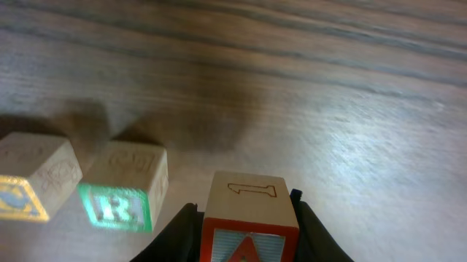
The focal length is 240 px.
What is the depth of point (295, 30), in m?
0.088
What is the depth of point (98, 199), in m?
0.101
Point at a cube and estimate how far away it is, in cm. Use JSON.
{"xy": [124, 185], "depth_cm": 9.9}
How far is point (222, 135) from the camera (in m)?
0.117
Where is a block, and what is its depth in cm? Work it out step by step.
Pixel: (250, 231)
Edge pixels: (204, 216), (296, 222)
Apparent span = √((296 − 204)² + (222 − 216)²) = 92 px
Physical span ≈ 2.9 cm
Distance from the camera = focal length × physical span / apparent span = 240 × 2.9 / 92 = 7.6 cm
